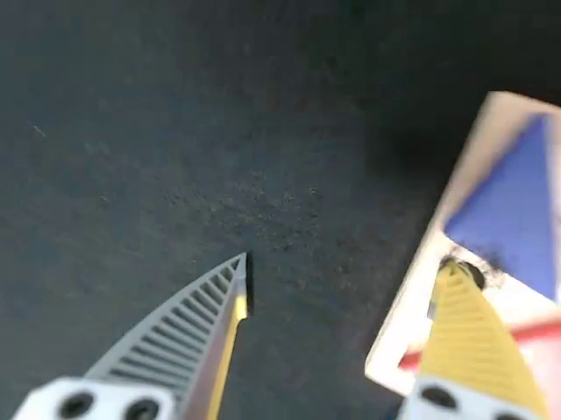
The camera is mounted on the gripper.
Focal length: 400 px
Give the depth of the point at (357, 20) relative to the camera. Report lengths in centimeters.
Answer:
That's 13.4 cm.
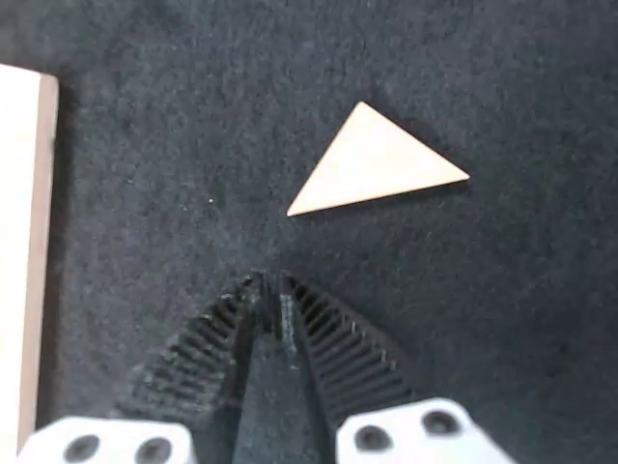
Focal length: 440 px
Give the depth of the point at (320, 405) relative to the camera. Report lengths in centimeters.
Answer:
That's 8.8 cm.
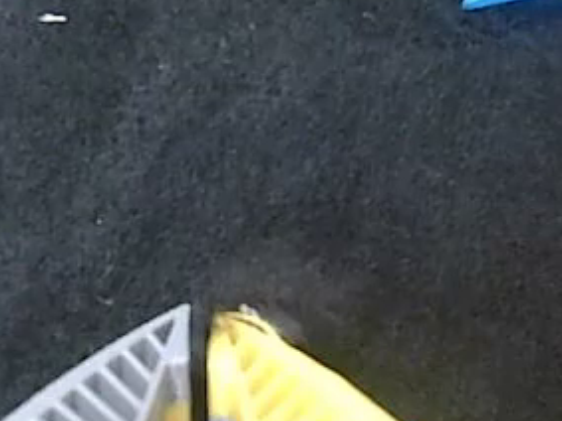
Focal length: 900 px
Give the depth of the point at (70, 221) relative to the camera. Report lengths in centimeters.
Answer:
That's 14.5 cm.
